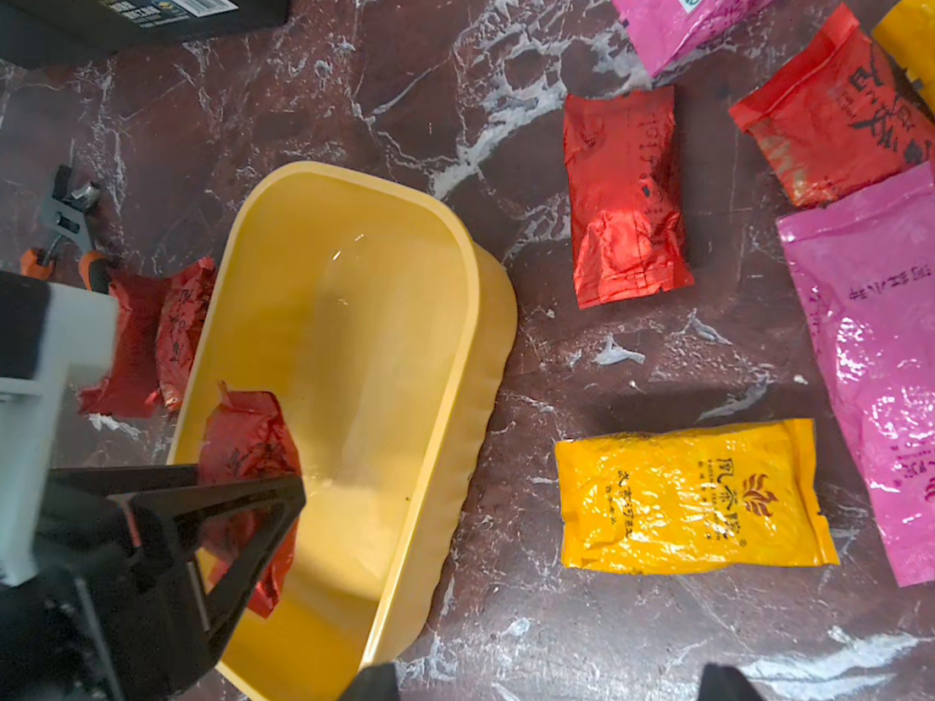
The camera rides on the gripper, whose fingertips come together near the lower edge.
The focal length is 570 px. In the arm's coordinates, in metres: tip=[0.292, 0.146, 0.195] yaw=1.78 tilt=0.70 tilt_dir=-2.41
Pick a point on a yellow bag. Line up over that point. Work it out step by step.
Yellow bag: pixel (691, 501)
Spot straight below the gripper: (692, 549)
Offset right in the image ≈ 0.001 m
Offset up in the image ≈ 0.018 m
Image right, in the arm's axes = (cos(yaw), sin(yaw)) = (cos(1.78), sin(1.78)) = (-0.208, 0.978)
Image up, in the arm's axes = (-sin(yaw), cos(yaw)) = (-0.978, -0.208)
Move = offset right · image right + offset up · image up = 0.001 · (-0.208, 0.978) + 0.018 · (-0.978, -0.208) = (-0.018, -0.003) m
New position = tip + move = (0.292, 0.146) + (-0.018, -0.003) = (0.274, 0.143) m
Length of the move = √((-0.018)² + (-0.003)²) = 0.018 m
Lined up before the move (within 0.02 m)? 0.018 < 0.02, so yes
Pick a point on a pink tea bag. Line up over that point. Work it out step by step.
Pink tea bag: pixel (906, 342)
Spot straight below the gripper: (692, 549)
Offset right in the image ≈ 0.079 m
Offset up in the image ≈ 0.073 m
Image right, in the arm's axes = (cos(yaw), sin(yaw)) = (cos(1.78), sin(1.78)) = (-0.208, 0.978)
Image up, in the arm's axes = (-sin(yaw), cos(yaw)) = (-0.978, -0.208)
Move = offset right · image right + offset up · image up = 0.079 · (-0.208, 0.978) + 0.073 · (-0.978, -0.208) = (-0.088, 0.062) m
New position = tip + move = (0.292, 0.146) + (-0.088, 0.062) = (0.204, 0.208) m
Length of the move = √((-0.088)² + 0.062²) = 0.108 m
Lined up before the move (within 0.02 m)? 0.108 ≥ 0.02, so no
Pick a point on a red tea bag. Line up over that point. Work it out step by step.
Red tea bag: pixel (618, 134)
Spot straight below the gripper: (692, 549)
Offset right in the image ≈ -0.029 m
Offset up in the image ≈ 0.174 m
Image right, in the arm's axes = (cos(yaw), sin(yaw)) = (cos(1.78), sin(1.78)) = (-0.208, 0.978)
Image up, in the arm's axes = (-sin(yaw), cos(yaw)) = (-0.978, -0.208)
Move = offset right · image right + offset up · image up = -0.029 · (-0.208, 0.978) + 0.174 · (-0.978, -0.208) = (-0.164, -0.065) m
New position = tip + move = (0.292, 0.146) + (-0.164, -0.065) = (0.128, 0.081) m
Length of the move = √((-0.164)² + (-0.065)²) = 0.176 m
Lined up before the move (within 0.02 m)? 0.176 ≥ 0.02, so no
